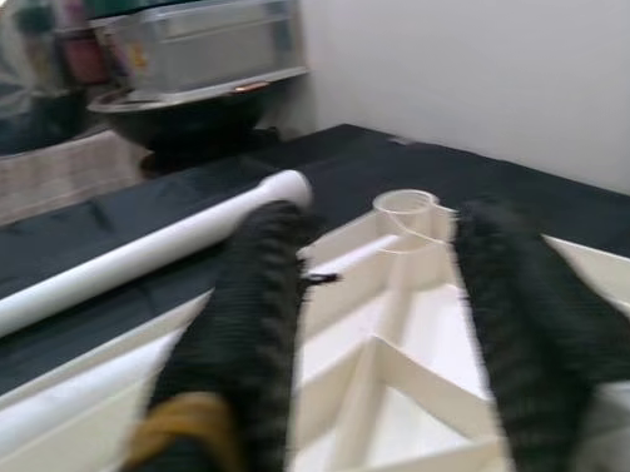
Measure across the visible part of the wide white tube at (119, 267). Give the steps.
True size ≈ 3.3 cm
Opposite edges: (111, 250), (125, 281)
Size in the image = √((125 - 111)² + (281 - 250)²) = 34 px
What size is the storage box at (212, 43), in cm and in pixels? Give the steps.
True size ≈ 35.1 cm
Opposite edges: (119, 58), (299, 30)
Size in the image = √((299 - 119)² + (58 - 30)²) = 182 px
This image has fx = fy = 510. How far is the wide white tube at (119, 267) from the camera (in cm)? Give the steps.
Depth = focal length · true size / size in the image = 510 · 3.3 / 34 = 49.5 cm
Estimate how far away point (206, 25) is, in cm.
88.6
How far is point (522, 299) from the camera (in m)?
0.07
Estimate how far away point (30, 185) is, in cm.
107.2
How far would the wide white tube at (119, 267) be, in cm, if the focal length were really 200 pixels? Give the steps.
Depth = focal length · true size / size in the image = 200 · 3.3 / 34 = 19.4 cm
